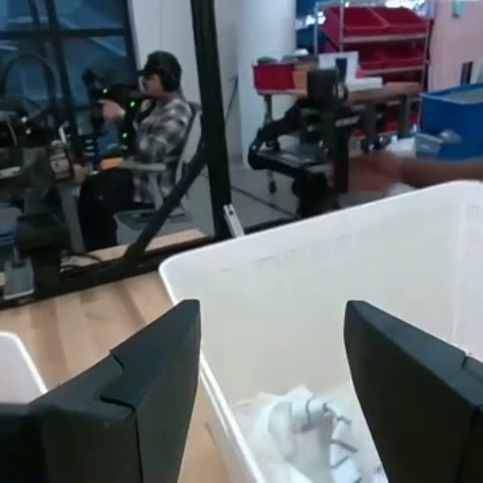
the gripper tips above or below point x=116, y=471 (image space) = above
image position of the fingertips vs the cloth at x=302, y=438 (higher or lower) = higher
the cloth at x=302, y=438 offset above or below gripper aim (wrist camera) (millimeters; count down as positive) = 243
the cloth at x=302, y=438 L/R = right
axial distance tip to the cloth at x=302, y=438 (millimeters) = 215
